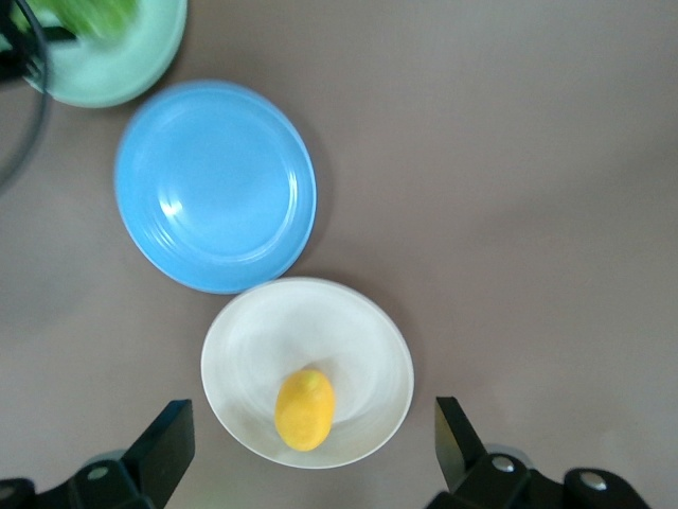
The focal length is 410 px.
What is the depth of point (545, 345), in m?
0.420
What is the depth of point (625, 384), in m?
0.421
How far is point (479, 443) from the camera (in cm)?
11.7
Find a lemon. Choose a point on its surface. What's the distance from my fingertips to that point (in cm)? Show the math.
Where the fingertips would meet: at (314, 405), depth ≈ 16.4 cm
Lemon: at (304, 405), depth ≈ 40.2 cm
Forward = object depth - fingertip depth = 40.2 - 16.4 = 23.8 cm
Right of the fingertips ≈ -2.6 cm
Down from the fingertips ≈ 8.7 cm
Straight-line distance = √(forward² + right² + down²) = √(23.8² + (-2.6)² + 8.7²) = 25.5 cm
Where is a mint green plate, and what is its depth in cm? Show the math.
Pixel: (95, 73)
Edge pixels: (50, 93), (184, 25)
Apparent size = √((184 - 50)² + (93 - 25)²) = 150 px
True size ≈ 14.2 cm
Distance = focal length · true size / apparent size = 410 · 14.2 / 150 = 38.8 cm
